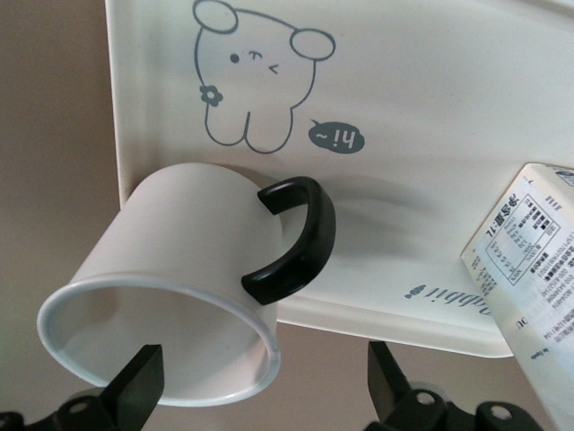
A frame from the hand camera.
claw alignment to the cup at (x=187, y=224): Left: 0.031 m; up: 0.062 m.
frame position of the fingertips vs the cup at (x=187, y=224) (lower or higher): Lower.
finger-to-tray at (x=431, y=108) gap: 0.136 m.
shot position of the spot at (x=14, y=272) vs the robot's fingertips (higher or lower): Higher.
